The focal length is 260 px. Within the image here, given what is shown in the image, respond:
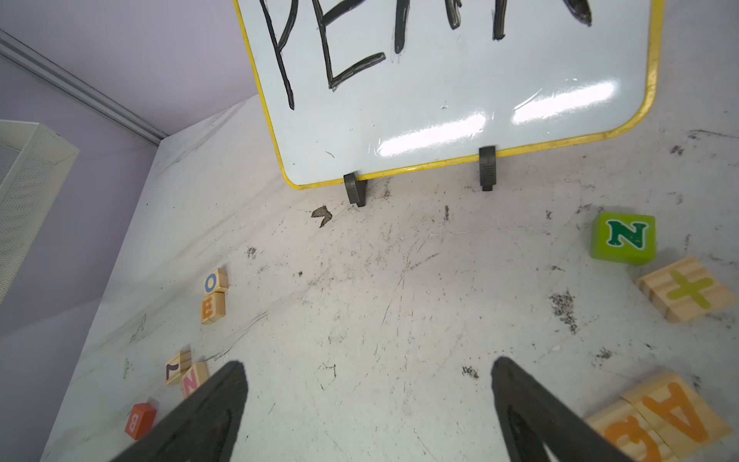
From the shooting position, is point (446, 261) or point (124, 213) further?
point (124, 213)

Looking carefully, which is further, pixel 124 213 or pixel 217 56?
pixel 124 213

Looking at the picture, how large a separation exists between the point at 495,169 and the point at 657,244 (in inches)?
4.69

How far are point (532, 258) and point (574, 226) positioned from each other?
1.56 inches

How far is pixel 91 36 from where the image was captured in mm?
458

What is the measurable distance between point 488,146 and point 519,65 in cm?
6.0

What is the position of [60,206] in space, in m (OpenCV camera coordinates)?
(-0.607, -0.034, 0.515)

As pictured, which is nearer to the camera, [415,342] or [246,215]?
[415,342]

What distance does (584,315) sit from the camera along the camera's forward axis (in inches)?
7.45

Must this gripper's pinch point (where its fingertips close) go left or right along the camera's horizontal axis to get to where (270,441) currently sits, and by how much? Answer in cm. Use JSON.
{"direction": "left", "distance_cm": 9.6}

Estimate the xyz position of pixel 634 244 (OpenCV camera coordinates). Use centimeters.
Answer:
(18.2, 1.2, 17.5)

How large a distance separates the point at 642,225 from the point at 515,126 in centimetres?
10.7

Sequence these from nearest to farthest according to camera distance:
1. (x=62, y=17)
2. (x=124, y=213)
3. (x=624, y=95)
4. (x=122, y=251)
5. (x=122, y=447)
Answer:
(x=624, y=95), (x=122, y=447), (x=62, y=17), (x=122, y=251), (x=124, y=213)

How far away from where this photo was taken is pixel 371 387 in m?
0.237

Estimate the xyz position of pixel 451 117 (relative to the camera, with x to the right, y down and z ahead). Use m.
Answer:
(0.078, -0.091, 0.234)

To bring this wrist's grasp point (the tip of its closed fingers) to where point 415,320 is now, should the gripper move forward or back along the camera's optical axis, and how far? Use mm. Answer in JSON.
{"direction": "forward", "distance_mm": 145}

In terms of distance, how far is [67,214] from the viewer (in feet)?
1.712

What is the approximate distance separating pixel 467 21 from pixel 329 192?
21.6 centimetres

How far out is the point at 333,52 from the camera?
0.263 m

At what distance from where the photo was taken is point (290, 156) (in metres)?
0.328

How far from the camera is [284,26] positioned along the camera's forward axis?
0.906 ft

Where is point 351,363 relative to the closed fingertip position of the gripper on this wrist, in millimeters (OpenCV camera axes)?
(-14, 74, 157)

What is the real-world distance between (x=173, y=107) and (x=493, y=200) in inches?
27.50

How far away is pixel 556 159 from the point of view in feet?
0.761

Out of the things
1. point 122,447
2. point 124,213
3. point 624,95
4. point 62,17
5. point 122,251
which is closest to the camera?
point 624,95

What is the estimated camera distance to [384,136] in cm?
26.7

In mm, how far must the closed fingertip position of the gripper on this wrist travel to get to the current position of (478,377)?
154
